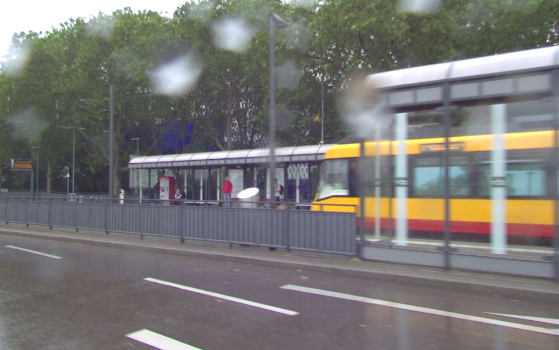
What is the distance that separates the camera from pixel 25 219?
1369 cm

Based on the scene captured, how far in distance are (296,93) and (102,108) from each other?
58.9 ft

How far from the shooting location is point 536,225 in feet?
39.0

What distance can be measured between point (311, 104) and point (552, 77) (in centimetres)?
3000

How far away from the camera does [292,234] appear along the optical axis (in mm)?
8224

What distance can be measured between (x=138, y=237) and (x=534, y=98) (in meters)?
9.01

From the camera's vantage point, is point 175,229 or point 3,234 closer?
point 175,229

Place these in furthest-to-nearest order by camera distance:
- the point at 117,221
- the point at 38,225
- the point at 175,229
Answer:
the point at 38,225
the point at 117,221
the point at 175,229

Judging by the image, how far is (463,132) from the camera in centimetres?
1315

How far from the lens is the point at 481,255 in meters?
7.68

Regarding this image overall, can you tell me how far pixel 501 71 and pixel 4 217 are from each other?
15.2m

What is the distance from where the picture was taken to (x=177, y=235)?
9901 mm

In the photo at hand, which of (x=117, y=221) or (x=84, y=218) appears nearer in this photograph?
(x=117, y=221)

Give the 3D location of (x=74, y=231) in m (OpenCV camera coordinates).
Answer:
(-6.03, 1.61, 12.66)

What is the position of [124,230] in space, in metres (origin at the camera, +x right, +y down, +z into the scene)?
(-3.91, 1.37, 10.88)

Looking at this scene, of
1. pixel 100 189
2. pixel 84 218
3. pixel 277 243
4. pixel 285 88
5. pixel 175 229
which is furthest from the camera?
pixel 100 189

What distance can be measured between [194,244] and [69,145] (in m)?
46.8

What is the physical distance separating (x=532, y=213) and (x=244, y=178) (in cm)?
1559

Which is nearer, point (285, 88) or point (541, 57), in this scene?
point (541, 57)

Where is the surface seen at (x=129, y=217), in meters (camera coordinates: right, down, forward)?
(-3.75, 1.03, 10.82)

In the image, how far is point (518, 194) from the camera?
12.2 meters

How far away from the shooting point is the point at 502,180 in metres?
6.40

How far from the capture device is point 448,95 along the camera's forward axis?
22.4ft
